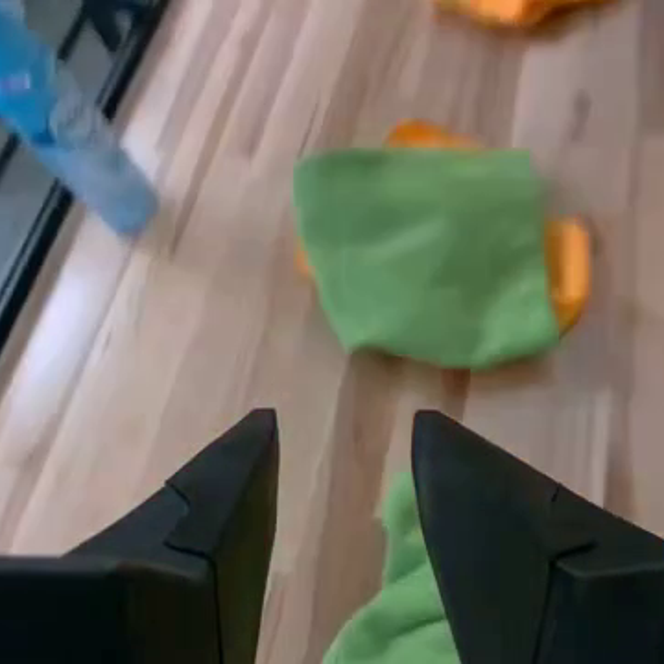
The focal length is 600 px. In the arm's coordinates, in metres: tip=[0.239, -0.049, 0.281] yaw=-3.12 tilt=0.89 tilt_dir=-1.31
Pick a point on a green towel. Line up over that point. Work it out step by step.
Green towel: at (417, 218)
Going straight down, the gripper lands at: (454, 596)
Offset right in the image ≈ 0.008 m (as if seen from straight overhead; perspective puts the point's pixel left of the landing spot)
Offset up in the image ≈ 0.236 m
Image right, in the arm's axes = (cos(yaw), sin(yaw)) = (cos(-3.12), sin(-3.12)) = (-1.000, -0.022)
Image up, in the arm's axes = (-sin(yaw), cos(yaw)) = (0.022, -1.000)
Move = offset right * image right + offset up * image up = 0.008 * (-1.000, -0.022) + 0.236 * (0.022, -1.000) = (-0.003, -0.236) m
Goal = tip + move = (0.239, -0.049) + (-0.003, -0.236) = (0.236, -0.285) m
Length of the move = sqrt((-0.003)^2 + (-0.236)^2) = 0.236 m
Lined up to begin with (within 0.02 m)? 0.236 >= 0.02, so no
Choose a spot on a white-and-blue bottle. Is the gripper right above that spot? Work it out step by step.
White-and-blue bottle: at (28, 89)
Going straight down, the gripper lands at: (454, 596)
Offset right in the image ≈ -0.238 m
Offset up in the image ≈ 0.315 m
Image right, in the arm's axes = (cos(yaw), sin(yaw)) = (cos(-3.12), sin(-3.12)) = (-1.000, -0.022)
Image up, in the arm's axes = (-sin(yaw), cos(yaw)) = (0.022, -1.000)
Move = offset right * image right + offset up * image up = -0.238 * (-1.000, -0.022) + 0.315 * (0.022, -1.000) = (0.245, -0.310) m
Goal = tip + move = (0.239, -0.049) + (0.245, -0.310) = (0.484, -0.359) m
Length of the move = sqrt(0.245^2 + (-0.310)^2) = 0.395 m
Lined up (within 0.02 m)? 0.395 >= 0.02, so no
